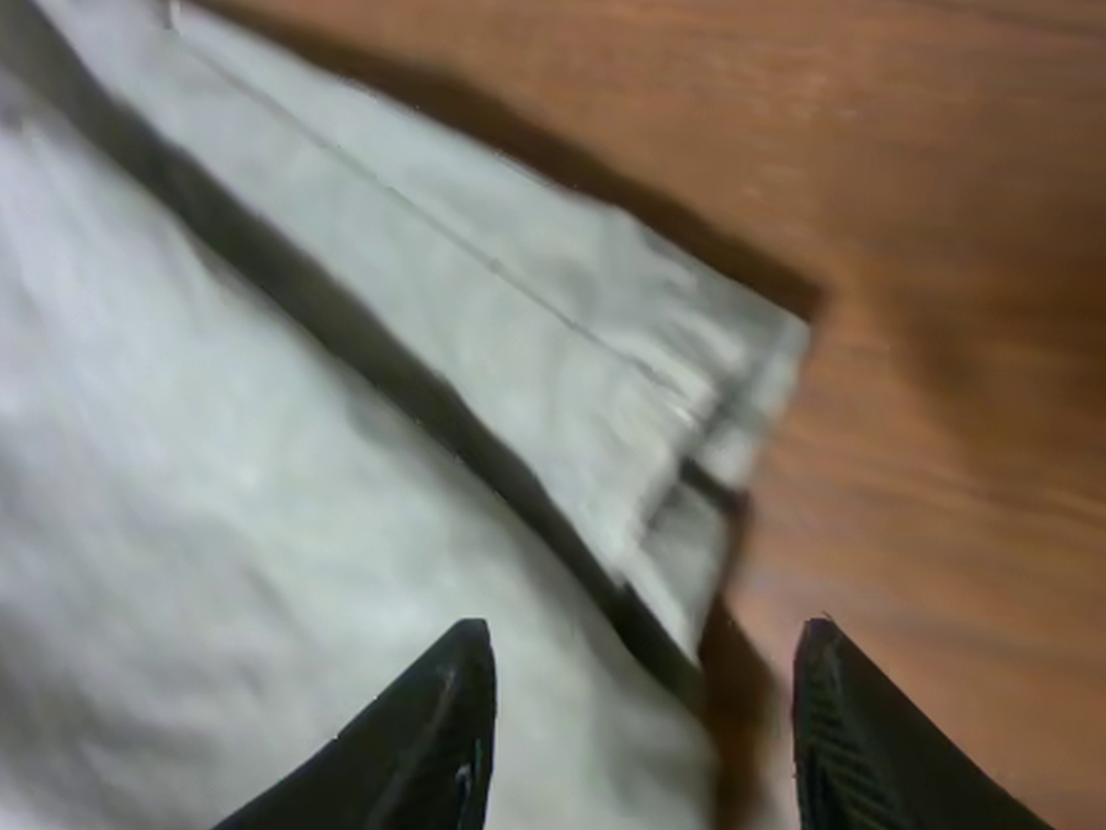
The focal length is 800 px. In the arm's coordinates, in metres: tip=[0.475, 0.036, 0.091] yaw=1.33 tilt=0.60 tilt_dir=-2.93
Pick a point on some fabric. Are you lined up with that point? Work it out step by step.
Fabric: pixel (304, 382)
Going straight down, the gripper lands at: (764, 581)
Offset right in the image: about -0.124 m
Offset up in the image: about 0.050 m
Image right, in the arm's axes = (cos(yaw), sin(yaw)) = (cos(1.33), sin(1.33)) = (0.238, 0.971)
Image up, in the arm's axes = (-sin(yaw), cos(yaw)) = (-0.971, 0.238)
Move = offset right * image right + offset up * image up = -0.124 * (0.238, 0.971) + 0.050 * (-0.971, 0.238) = (-0.078, -0.109) m
Goal = tip + move = (0.475, 0.036) + (-0.078, -0.109) = (0.397, -0.073) m
Length of the move = sqrt((-0.078)^2 + (-0.109)^2) = 0.134 m
Lined up (within 0.02 m)? 0.134 >= 0.02, so no
